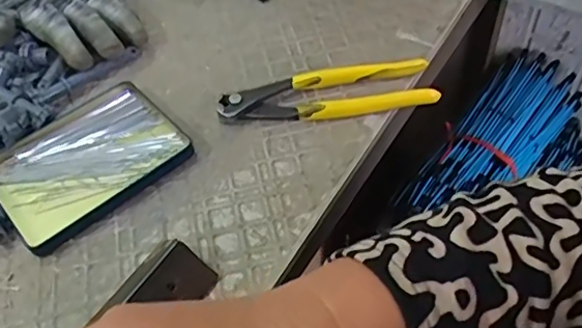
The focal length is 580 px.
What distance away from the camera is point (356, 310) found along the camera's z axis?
21.0 centimetres

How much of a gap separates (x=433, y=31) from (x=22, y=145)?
1.125 feet

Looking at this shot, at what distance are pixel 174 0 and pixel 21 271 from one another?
0.29 m

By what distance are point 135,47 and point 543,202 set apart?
35.8cm

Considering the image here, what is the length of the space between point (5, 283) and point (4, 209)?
0.183 ft

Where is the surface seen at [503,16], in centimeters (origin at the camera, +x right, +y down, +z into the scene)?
(26.9, -18.7, 72.8)

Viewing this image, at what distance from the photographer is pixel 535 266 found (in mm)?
241

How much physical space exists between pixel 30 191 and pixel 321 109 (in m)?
0.22

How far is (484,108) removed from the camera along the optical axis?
711mm

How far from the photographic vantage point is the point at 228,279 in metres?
0.36

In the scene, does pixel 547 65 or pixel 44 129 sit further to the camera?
pixel 547 65

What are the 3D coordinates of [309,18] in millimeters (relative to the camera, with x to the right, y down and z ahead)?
(16, -129, 516)

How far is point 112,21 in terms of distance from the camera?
0.49 meters

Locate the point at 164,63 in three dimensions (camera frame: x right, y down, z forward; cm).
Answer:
(-10.6, -8.4, 49.1)

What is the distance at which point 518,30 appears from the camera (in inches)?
29.48

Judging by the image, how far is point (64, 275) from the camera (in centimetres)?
37.6

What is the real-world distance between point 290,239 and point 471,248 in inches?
6.41

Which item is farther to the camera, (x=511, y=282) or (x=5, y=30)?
(x=5, y=30)

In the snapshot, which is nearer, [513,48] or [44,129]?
[44,129]

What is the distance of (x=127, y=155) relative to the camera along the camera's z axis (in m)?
0.43

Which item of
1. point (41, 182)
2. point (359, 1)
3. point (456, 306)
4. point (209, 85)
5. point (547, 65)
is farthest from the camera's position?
point (547, 65)

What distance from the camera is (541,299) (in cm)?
23.9

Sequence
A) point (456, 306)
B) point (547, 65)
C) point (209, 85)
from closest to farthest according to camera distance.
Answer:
point (456, 306) < point (209, 85) < point (547, 65)
